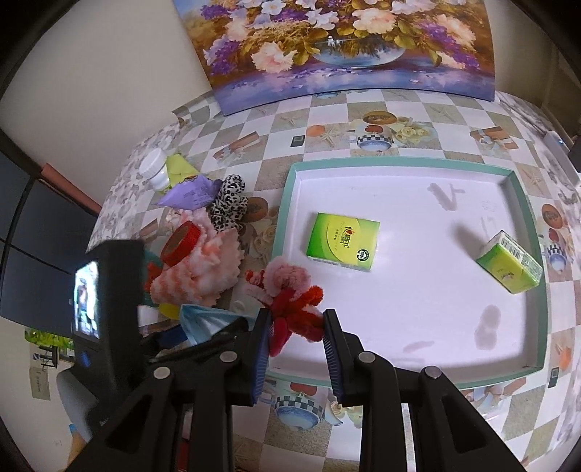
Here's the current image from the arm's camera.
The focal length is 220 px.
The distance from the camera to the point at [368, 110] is 29.0 centimetres.
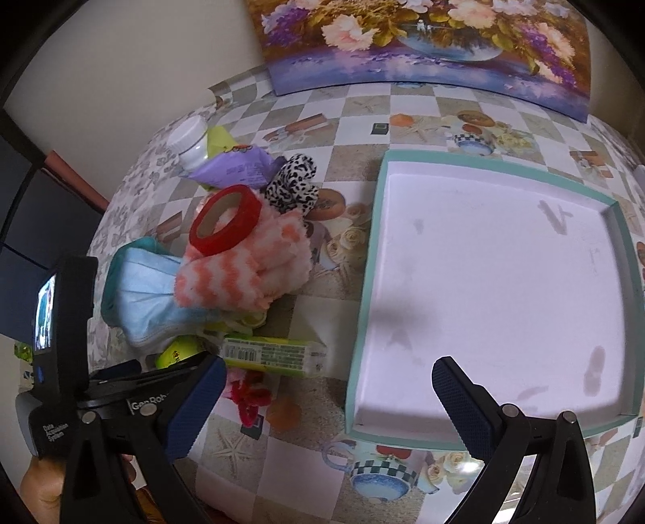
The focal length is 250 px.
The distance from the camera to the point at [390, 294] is 18.4 centimetres.
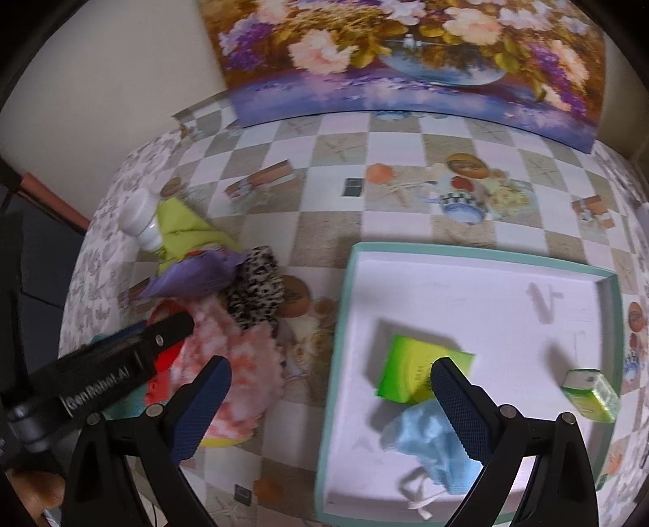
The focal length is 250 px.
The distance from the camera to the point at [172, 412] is 6.3 centimetres.
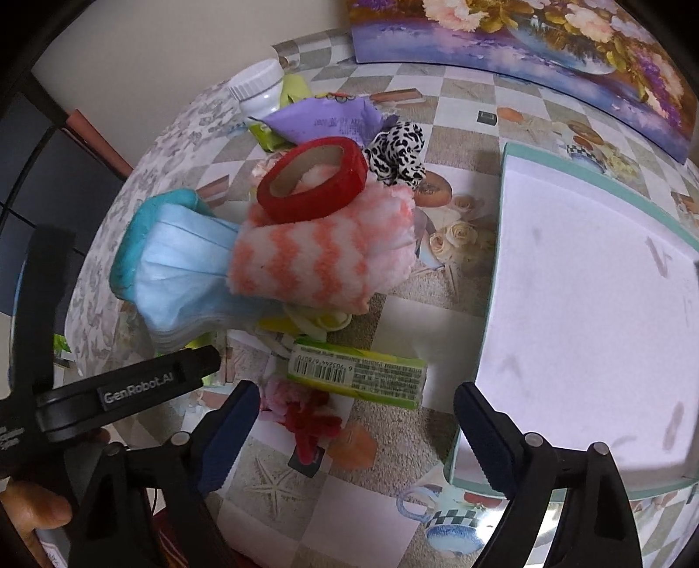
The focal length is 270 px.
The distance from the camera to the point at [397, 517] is 12.8 centimetres.
